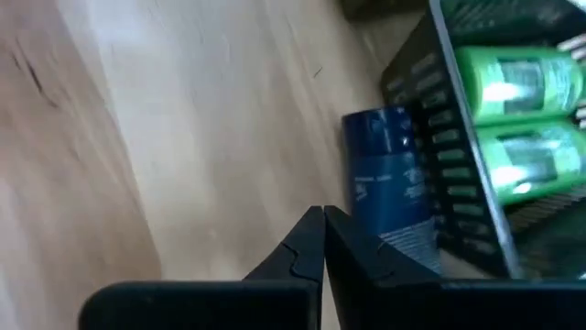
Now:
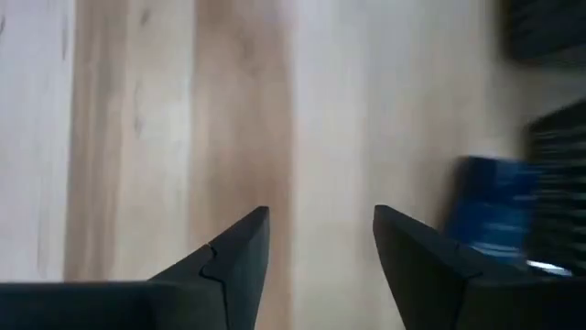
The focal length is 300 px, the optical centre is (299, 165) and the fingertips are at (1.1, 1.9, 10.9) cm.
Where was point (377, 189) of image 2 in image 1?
[264, 190]
